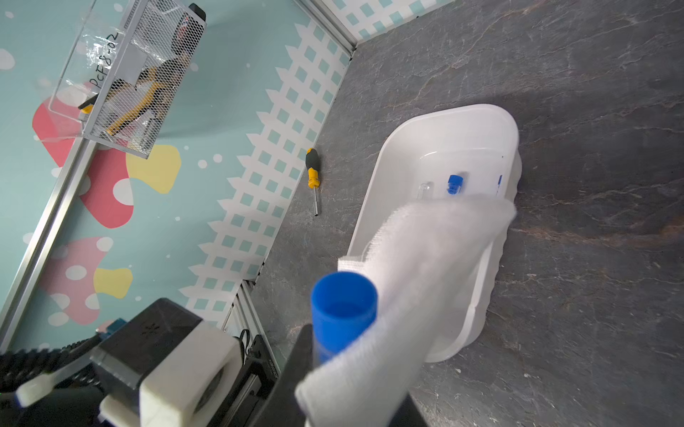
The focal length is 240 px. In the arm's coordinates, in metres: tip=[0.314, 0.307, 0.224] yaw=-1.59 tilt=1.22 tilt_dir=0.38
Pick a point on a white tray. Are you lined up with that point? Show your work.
White tray: at (444, 125)
Spot straight below the gripper: (508, 362)
Error right in the image ≈ 0.026 m (measured in the arm's xy plane; from this camera angle, the point appears left of the landing spot)
Error up in the image ≈ 0.230 m
Image right, in the arm's axes = (cos(yaw), sin(yaw)) = (cos(-1.59), sin(-1.59)) = (-0.019, -1.000)
Image up, in the arm's axes = (-sin(yaw), cos(yaw)) = (1.000, -0.019)
Move = error right × image right + error up × image up = 0.026 × (-0.019, -1.000) + 0.230 × (1.000, -0.019) = (0.230, -0.030) m
Goal = tip + move = (0.314, 0.307) + (0.230, -0.030) = (0.544, 0.277) m
Distance to move = √(0.230² + (-0.030)²) = 0.232 m
Lined up (within 0.02 m)? 0.232 ≥ 0.02, so no
